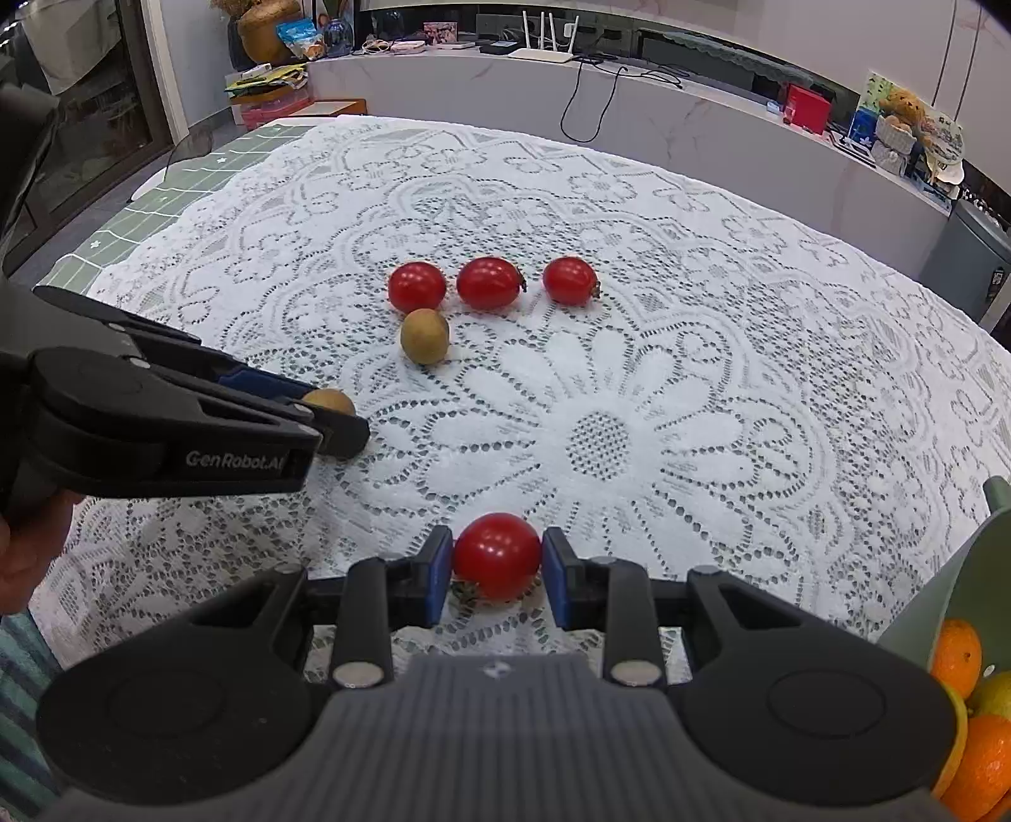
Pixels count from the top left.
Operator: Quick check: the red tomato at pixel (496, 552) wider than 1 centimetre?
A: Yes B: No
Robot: A
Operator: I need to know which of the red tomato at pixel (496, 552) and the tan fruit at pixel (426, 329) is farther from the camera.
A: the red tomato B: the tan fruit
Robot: B
